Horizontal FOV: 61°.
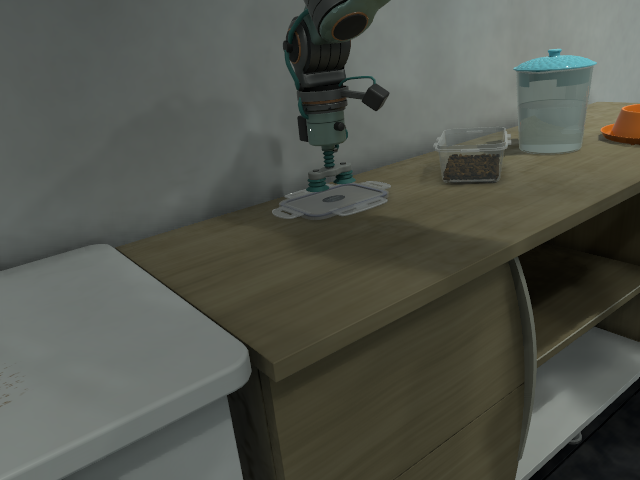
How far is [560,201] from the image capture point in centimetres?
68.3

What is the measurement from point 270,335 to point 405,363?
0.164 meters

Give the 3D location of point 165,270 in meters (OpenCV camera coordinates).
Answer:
(-0.171, 0.034, 0.602)

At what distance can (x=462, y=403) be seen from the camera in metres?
0.624

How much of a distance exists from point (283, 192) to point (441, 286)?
0.398 m

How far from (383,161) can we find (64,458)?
0.745 m

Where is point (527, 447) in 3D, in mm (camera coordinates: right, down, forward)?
(329, 329, 861)

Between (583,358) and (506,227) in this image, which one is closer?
(506,227)

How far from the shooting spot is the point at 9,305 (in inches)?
20.94

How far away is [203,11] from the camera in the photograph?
71.0cm

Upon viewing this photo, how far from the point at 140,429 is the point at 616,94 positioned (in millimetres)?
1491

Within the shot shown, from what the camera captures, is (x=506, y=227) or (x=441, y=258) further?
(x=506, y=227)

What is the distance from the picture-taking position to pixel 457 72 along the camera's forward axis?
1.035 metres

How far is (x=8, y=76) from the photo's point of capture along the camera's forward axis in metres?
0.594

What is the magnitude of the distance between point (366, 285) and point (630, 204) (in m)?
0.756

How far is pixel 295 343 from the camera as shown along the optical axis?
432 millimetres

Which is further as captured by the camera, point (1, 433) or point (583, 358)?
point (583, 358)

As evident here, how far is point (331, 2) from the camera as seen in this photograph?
0.596 metres

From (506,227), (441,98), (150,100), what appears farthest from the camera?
(441,98)

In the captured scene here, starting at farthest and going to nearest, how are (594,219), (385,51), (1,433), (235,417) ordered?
(594,219) > (385,51) > (235,417) > (1,433)

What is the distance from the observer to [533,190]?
0.736 meters

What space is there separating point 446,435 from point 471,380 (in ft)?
0.225

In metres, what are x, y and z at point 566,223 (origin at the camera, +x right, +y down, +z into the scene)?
(0.287, -0.019, 0.633)
